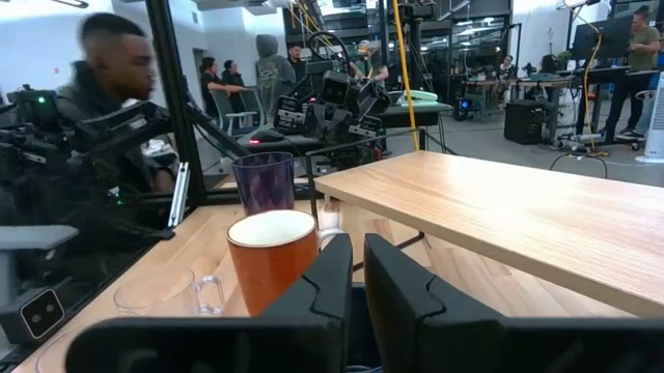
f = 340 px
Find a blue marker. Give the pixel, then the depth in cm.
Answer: Not in the image
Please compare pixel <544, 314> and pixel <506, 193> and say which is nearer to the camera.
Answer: Pixel <506, 193>
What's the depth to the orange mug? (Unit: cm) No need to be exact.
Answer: 32 centimeters
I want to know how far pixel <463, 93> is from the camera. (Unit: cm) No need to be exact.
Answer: 451 centimeters
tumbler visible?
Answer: Yes
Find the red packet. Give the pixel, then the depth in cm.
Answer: Not in this picture
